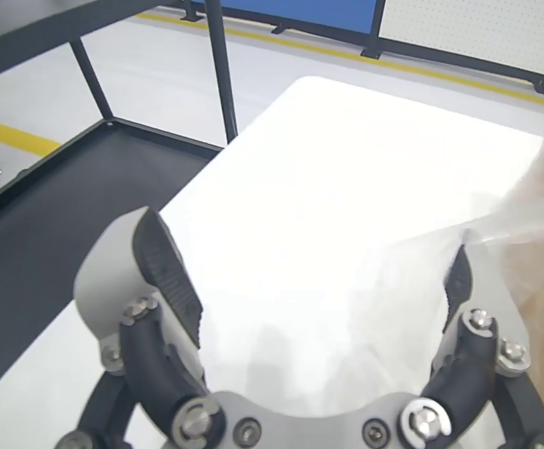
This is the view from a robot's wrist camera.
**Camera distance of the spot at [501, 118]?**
Close to 61.5 in.

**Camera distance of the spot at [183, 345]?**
Close to 3.5 in.

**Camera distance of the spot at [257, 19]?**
Close to 89.7 in.

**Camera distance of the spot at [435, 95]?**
Close to 68.0 in.

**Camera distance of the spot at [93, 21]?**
Close to 12.8 in.

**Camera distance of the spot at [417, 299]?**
Close to 8.5 in.

